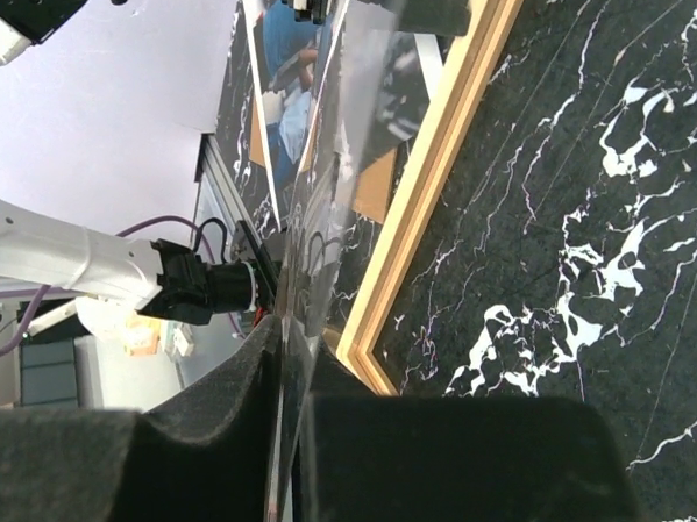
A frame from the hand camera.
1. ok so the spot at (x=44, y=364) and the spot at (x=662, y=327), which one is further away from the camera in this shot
spot at (x=44, y=364)
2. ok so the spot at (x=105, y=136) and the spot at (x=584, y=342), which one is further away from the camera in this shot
spot at (x=105, y=136)
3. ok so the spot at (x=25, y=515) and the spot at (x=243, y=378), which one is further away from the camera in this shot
spot at (x=243, y=378)
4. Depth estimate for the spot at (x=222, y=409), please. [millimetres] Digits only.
75
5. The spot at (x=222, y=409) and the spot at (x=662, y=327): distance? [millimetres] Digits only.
217
